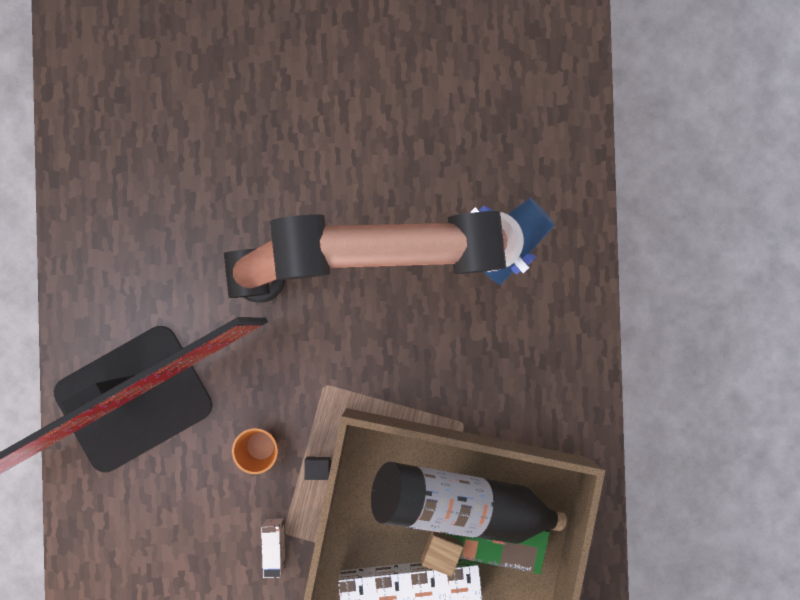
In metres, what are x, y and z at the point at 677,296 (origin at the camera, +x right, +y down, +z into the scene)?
(0.637, -0.008, 2.722)

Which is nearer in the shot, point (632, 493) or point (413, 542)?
point (413, 542)

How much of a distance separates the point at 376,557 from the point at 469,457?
22.1cm

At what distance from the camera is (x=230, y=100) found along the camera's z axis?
194.0cm

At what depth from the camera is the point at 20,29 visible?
2.732 m

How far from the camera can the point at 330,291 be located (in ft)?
6.345

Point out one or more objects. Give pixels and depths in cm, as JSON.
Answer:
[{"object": "block", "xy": [316, 468], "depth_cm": 188.6}, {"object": "cup", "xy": [254, 451], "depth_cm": 192.5}]

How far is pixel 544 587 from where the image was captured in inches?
75.67

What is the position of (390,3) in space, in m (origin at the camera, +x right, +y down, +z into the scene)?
(-0.016, -0.486, 1.943)

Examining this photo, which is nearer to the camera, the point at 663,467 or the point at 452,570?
the point at 452,570

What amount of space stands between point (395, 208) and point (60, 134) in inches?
22.08

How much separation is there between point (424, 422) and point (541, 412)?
191mm

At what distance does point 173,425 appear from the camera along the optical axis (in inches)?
75.58

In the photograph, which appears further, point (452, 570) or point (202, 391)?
point (202, 391)

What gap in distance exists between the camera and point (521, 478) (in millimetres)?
1925

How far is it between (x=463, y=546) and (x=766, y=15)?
1587mm

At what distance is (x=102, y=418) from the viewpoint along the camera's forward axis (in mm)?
1920

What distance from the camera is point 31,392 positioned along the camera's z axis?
8.913ft
